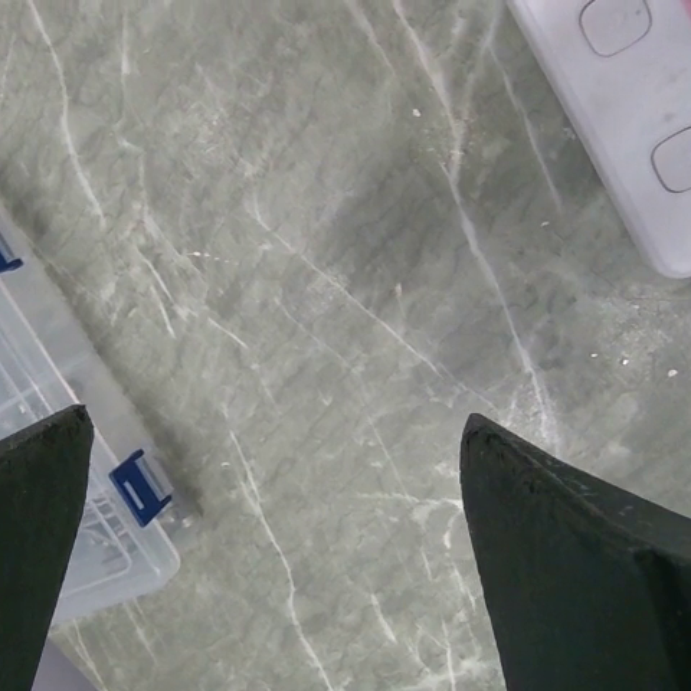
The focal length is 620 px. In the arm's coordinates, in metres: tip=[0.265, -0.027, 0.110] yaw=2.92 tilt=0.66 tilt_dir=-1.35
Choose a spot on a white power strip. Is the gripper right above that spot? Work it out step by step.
White power strip: pixel (635, 53)
Spot straight below the gripper: (368, 320)
Offset right in the picture ≈ 0.075 m
Offset up in the picture ≈ 0.089 m
Picture right, in the arm's axes = (cos(yaw), sin(yaw)) = (cos(2.92), sin(2.92)) = (-0.976, 0.220)
Picture up, in the arm's axes = (-sin(yaw), cos(yaw)) = (-0.220, -0.976)
Move = offset right × picture right + offset up × picture up = 0.075 × (-0.976, 0.220) + 0.089 × (-0.220, -0.976) = (-0.093, -0.070) m
Target = tip + move = (0.265, -0.027) + (-0.093, -0.070) = (0.172, -0.097) m
Distance to move = √((-0.093)² + (-0.070)²) = 0.116 m
Lined up (within 0.02 m)? 0.116 ≥ 0.02, so no
